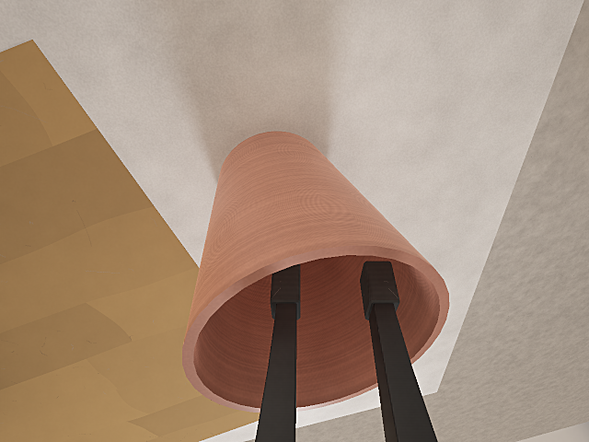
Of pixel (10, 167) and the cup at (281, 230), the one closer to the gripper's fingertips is the cup at (281, 230).
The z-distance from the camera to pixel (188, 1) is 12 cm.
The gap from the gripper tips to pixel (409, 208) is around 11 cm.
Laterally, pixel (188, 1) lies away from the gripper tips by 5 cm to the left.
